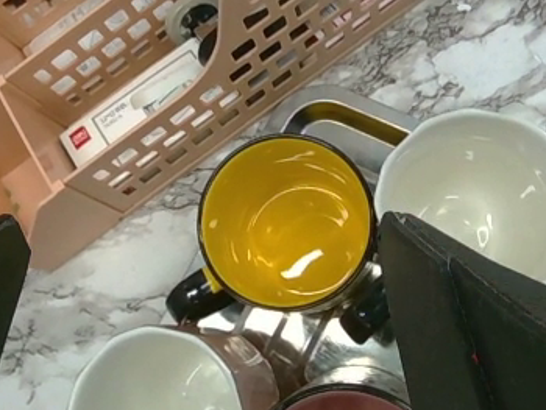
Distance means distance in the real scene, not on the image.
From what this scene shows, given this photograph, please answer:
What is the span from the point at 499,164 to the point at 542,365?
216 millimetres

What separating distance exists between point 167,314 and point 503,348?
0.323 m

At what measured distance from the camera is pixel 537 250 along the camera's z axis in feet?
0.885

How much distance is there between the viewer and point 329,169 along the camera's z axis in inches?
13.25

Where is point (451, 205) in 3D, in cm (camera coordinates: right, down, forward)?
(8.5, -0.1, 29.9)

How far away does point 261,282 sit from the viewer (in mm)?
362

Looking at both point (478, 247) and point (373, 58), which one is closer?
point (478, 247)

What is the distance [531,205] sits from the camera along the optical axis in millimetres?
279

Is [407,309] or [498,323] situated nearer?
[498,323]

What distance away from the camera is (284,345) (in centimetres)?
37.6

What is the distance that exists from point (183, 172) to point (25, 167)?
121 millimetres

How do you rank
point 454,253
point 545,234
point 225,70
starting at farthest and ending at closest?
point 225,70, point 545,234, point 454,253

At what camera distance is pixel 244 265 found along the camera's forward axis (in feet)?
1.175

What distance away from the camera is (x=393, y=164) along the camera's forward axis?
27.3cm

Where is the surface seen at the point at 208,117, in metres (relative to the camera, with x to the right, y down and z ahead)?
(-0.040, -0.054, 0.370)

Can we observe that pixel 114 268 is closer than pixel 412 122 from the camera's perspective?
No

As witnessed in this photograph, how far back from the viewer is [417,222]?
138 millimetres

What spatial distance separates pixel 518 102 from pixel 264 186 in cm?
16.5

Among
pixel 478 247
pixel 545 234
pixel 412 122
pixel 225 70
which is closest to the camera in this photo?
pixel 545 234

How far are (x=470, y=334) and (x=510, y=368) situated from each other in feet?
0.045

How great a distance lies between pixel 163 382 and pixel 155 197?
12.5 cm

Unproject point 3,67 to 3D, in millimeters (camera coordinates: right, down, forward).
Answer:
(-177, -90, 383)

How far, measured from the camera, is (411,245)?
129mm
